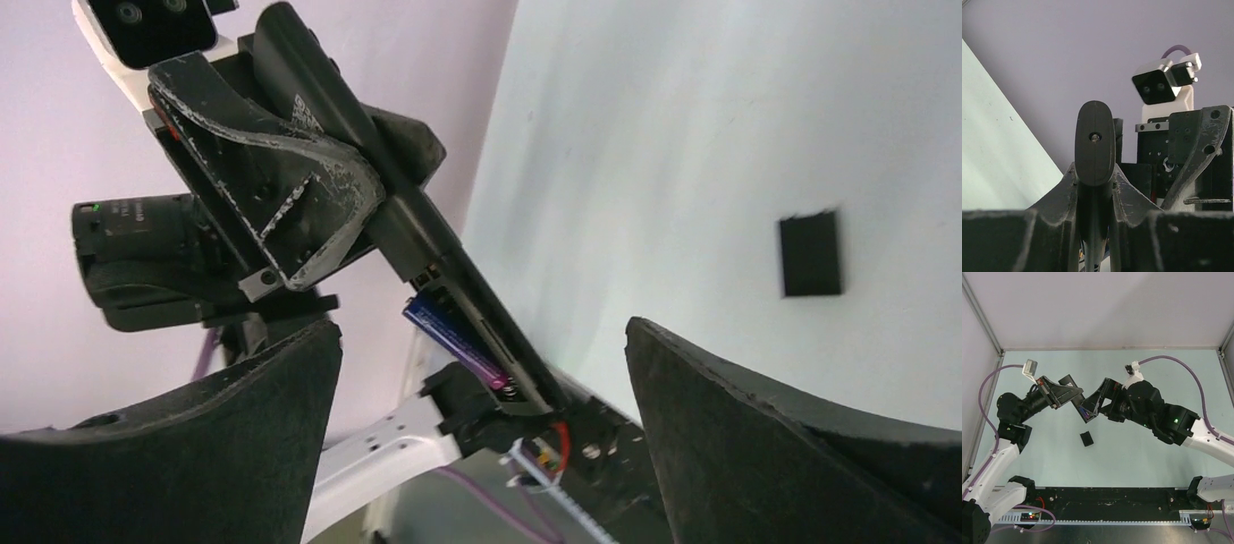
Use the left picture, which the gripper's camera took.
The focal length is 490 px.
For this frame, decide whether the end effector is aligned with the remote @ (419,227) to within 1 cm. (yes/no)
no

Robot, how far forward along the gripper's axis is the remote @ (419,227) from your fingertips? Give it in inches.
~0.9 in

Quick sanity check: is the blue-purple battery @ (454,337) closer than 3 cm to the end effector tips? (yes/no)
yes

